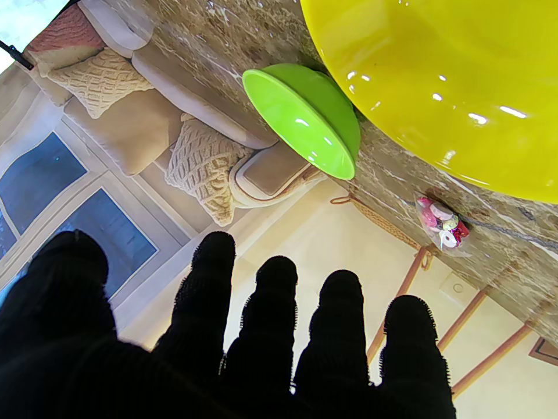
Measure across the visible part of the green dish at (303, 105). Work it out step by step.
Physical size ~ 10.8 cm
Opposite edges: (265, 68), (354, 157)
Size in the image = sqrt((354 - 265)**2 + (157 - 68)**2) = 126 px
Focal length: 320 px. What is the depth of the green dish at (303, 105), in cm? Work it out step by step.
Depth = focal length * physical size / size in the image = 320 * 10.8 / 126 = 27.4 cm
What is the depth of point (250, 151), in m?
0.668
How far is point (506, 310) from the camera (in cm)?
47.6
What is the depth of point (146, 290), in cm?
58.6
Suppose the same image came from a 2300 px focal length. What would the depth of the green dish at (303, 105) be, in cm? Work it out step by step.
Depth = focal length * physical size / size in the image = 2300 * 10.8 / 126 = 197.1 cm
